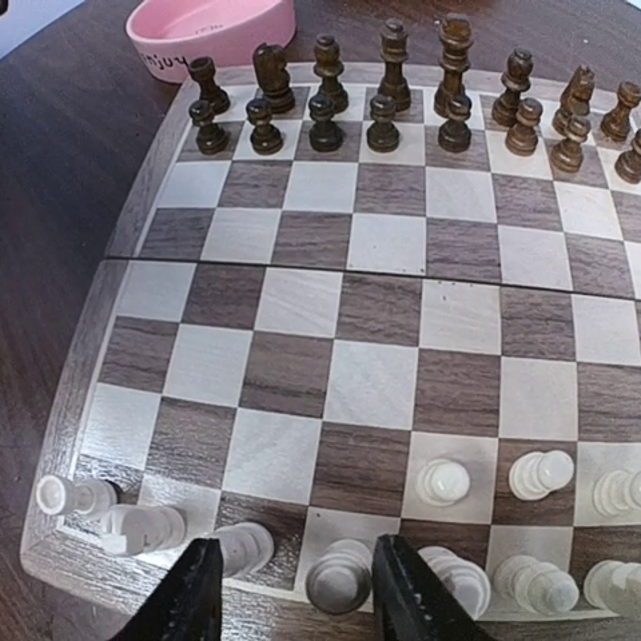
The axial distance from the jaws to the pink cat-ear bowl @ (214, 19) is 31.9cm.
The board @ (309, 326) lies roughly 9.1cm from the fingertips.
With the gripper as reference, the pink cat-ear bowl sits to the left.
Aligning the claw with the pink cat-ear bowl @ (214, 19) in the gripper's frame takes 6.5cm left and 18.4cm up.
